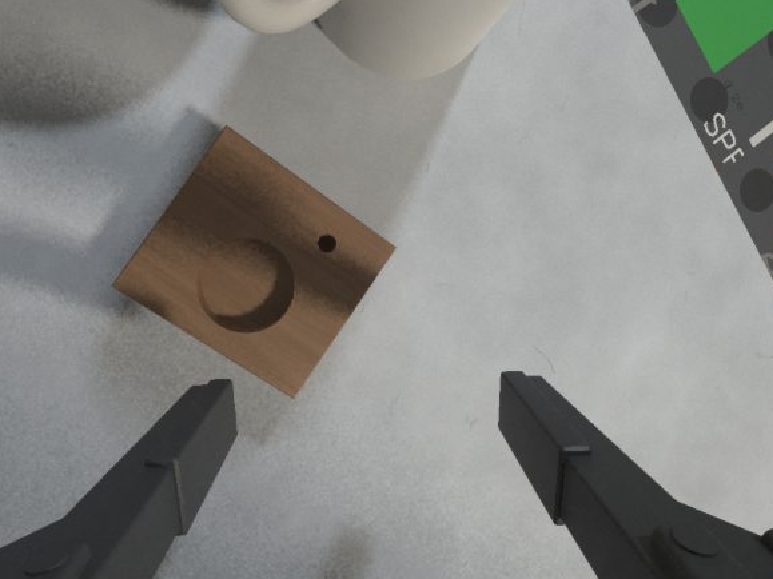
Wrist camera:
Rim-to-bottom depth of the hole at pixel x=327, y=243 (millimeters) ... 9
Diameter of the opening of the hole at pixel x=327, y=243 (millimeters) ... 6
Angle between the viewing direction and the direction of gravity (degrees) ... 13
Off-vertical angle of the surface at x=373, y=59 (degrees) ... 0
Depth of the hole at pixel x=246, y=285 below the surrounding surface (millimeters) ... 8
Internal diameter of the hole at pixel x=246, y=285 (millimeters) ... 29
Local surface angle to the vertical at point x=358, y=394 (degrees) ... 90
